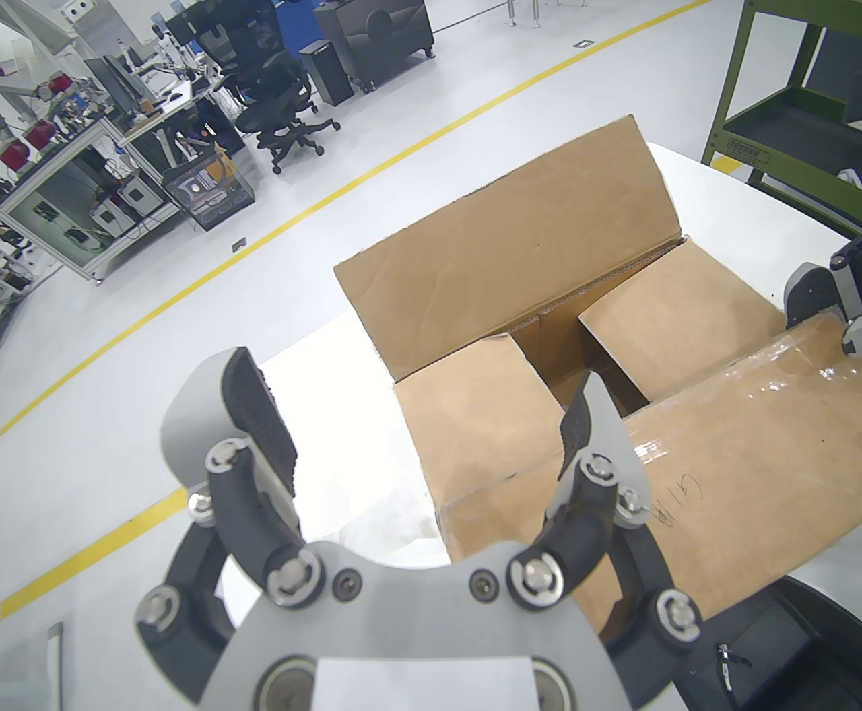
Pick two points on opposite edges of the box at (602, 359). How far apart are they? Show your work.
Physical span: about 33.0 cm
Endpoints: (506, 176), (731, 604)
Span in the image = sqrt((731 - 506)^2 + (604 - 176)^2) = 484 px
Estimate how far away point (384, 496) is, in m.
0.419
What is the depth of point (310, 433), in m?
0.503
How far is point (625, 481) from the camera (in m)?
0.083
